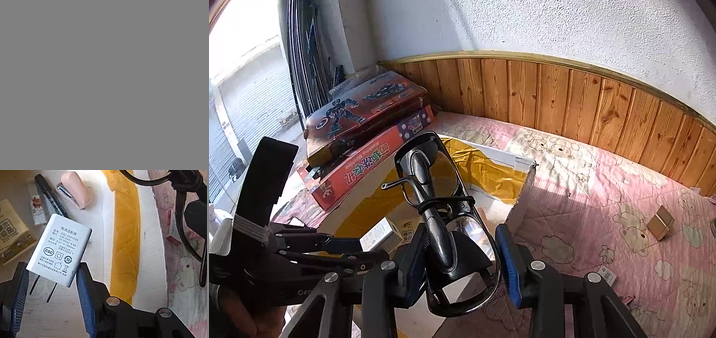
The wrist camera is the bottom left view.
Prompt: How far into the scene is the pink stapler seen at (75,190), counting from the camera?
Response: 0.247 m

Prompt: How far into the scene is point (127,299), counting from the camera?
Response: 0.207 m

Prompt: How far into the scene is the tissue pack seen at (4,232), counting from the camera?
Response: 0.192 m

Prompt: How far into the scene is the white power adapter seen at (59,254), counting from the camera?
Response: 0.111 m

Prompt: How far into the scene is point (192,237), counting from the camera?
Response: 0.377 m

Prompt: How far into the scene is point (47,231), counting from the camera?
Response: 0.110 m

